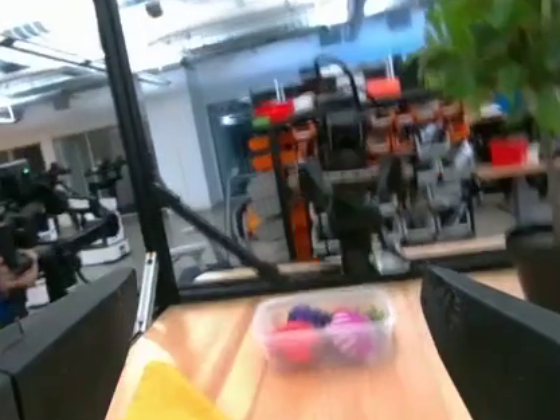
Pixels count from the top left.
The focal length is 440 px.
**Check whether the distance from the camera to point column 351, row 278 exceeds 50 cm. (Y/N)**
Y

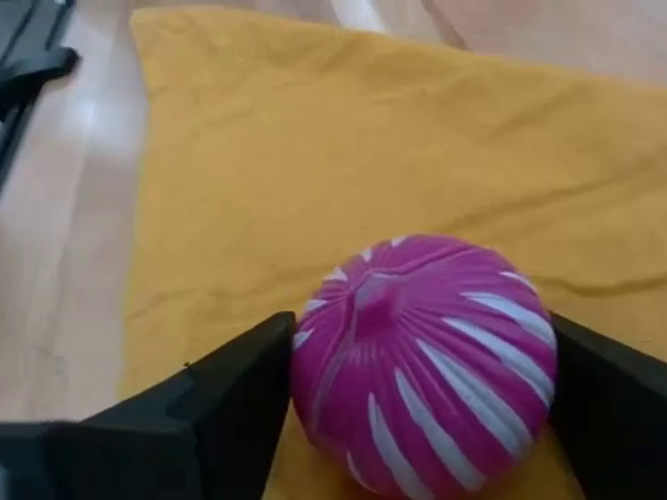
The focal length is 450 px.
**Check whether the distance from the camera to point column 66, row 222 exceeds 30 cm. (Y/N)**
N

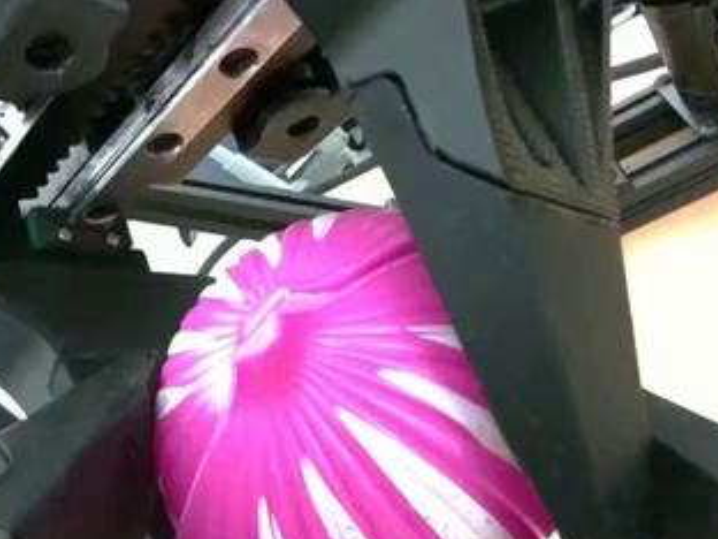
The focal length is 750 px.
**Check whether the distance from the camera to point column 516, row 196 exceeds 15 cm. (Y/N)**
N

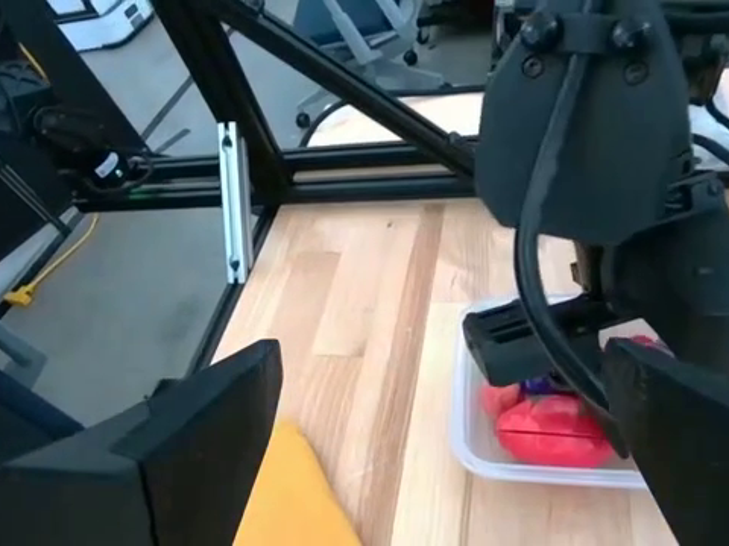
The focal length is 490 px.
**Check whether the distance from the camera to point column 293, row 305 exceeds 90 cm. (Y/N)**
N

